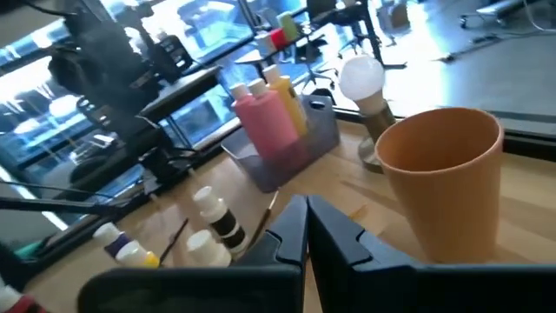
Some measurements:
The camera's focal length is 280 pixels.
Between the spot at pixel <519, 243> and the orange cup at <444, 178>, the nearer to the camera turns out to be the orange cup at <444, 178>.
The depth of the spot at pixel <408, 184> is 19.8 centimeters.
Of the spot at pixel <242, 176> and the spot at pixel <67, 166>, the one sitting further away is the spot at pixel <67, 166>.
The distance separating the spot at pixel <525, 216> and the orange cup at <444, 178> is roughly 15.0 centimeters.
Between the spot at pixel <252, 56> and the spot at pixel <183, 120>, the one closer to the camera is the spot at pixel <252, 56>.
